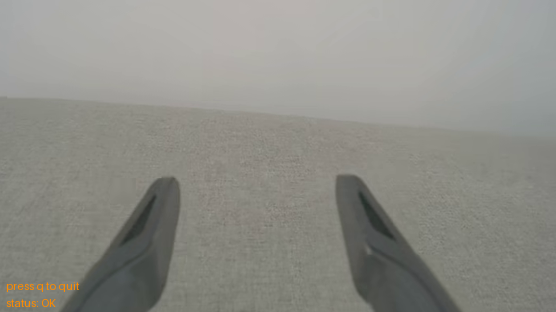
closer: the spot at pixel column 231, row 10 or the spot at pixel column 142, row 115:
spot at pixel column 142, row 115
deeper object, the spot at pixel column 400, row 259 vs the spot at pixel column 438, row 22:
spot at pixel column 438, row 22
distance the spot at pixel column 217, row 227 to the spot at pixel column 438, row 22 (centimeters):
45.8
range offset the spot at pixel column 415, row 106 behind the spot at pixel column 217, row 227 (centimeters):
36.3
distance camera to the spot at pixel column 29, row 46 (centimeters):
48.0
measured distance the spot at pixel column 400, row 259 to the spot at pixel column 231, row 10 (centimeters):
47.2
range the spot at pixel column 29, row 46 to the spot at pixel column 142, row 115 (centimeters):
23.9
